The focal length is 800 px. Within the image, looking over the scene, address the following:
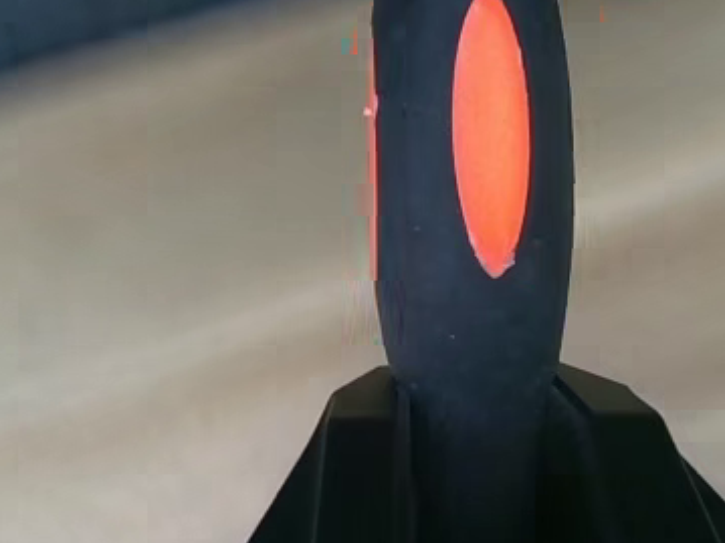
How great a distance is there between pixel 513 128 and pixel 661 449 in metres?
0.035

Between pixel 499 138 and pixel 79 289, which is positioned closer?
pixel 499 138

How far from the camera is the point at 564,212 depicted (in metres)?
0.083

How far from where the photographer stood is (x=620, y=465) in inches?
2.74

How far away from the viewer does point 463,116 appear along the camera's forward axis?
0.081 meters

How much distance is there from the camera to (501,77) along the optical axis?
0.267ft

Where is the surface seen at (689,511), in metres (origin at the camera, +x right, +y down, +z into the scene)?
(0.028, 0.020, 0.065)

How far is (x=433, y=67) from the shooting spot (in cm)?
8.3

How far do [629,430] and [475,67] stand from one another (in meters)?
0.039

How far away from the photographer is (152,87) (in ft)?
0.823

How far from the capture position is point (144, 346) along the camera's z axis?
212 mm

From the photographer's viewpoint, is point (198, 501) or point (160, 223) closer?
point (198, 501)

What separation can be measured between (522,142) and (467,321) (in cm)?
1.9

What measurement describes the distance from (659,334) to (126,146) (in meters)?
0.160

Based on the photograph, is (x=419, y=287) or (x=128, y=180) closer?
(x=419, y=287)

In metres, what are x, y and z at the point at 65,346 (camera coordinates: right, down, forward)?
(-0.079, 0.020, 0.216)

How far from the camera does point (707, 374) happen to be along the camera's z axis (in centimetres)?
18.5

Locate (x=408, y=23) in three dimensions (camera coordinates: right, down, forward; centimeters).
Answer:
(0.5, -2.6, 8.5)

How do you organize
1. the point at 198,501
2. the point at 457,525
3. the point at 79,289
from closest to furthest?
1. the point at 457,525
2. the point at 198,501
3. the point at 79,289

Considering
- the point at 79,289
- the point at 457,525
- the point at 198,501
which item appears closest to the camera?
the point at 457,525

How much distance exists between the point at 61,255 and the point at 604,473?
194 millimetres

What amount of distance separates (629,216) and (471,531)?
14.6 cm

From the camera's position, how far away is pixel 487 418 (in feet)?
0.262
